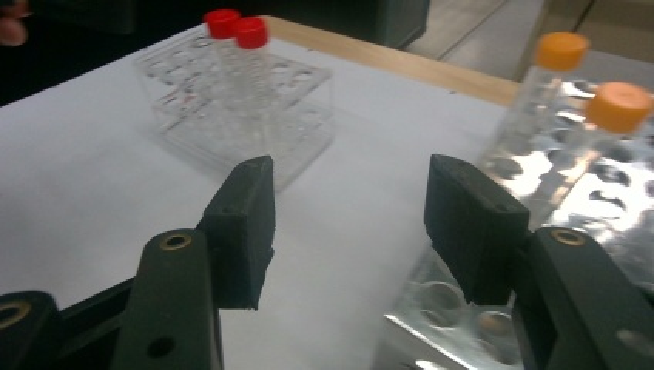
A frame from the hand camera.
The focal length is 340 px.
### Find the depth of the point at 304,130. Roughly is fine. Reply in plain English.
The depth is 0.28 m.

### How much more distant than the point at 596,235 is the point at 74,191? Roughly is fine. Reply in plain English.
Approximately 0.13 m.

### How far is the point at 141,185 from where the picture was taken? Roughly is fine. Reply in plain English.
Depth: 0.29 m.

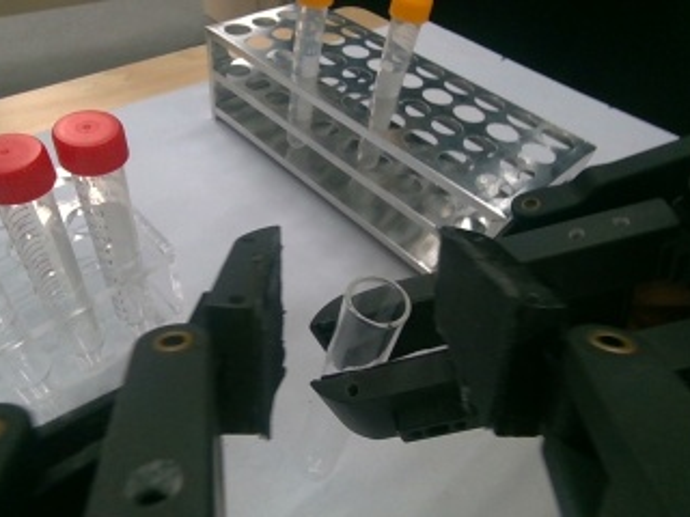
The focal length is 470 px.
### Find the depth of the point at 279,123. Roughly is fine. Reply in plain English.
The depth is 0.31 m.

### How much more distant than the point at 16,259 is the point at 430,123? Roughly is fine. Reply in plain English.
Approximately 0.10 m.

### How far is the point at 320,175 from where the picture was taken? Roughly is fine. Reply in plain English.
Depth: 0.31 m.

